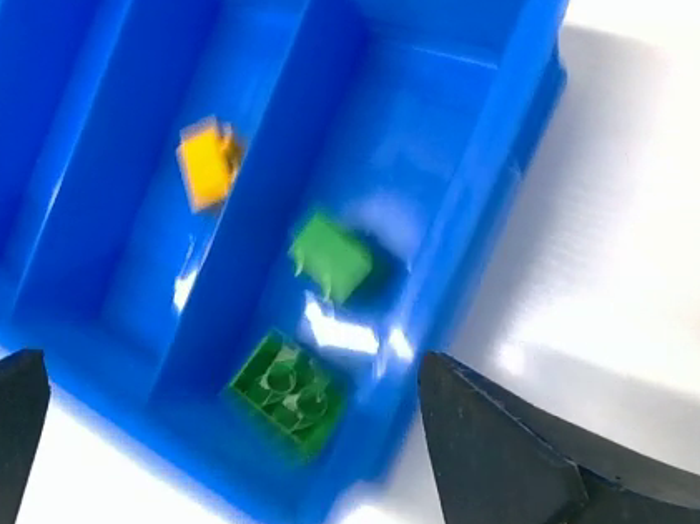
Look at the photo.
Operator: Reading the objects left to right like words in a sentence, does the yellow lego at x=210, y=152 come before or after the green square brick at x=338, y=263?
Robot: before
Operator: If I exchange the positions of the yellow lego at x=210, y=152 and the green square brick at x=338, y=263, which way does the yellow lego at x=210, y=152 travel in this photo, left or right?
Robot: right
